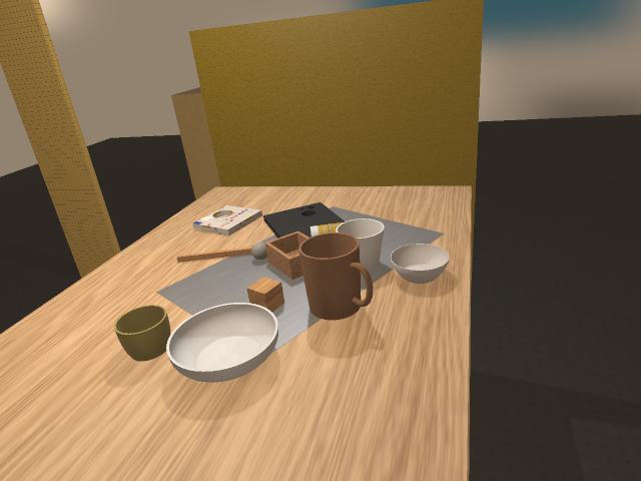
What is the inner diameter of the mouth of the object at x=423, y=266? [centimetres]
9.8
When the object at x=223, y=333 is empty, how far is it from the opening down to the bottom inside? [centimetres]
3.9
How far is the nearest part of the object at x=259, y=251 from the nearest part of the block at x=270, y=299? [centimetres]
13.4
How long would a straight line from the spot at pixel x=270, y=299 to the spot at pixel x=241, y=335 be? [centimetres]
7.8
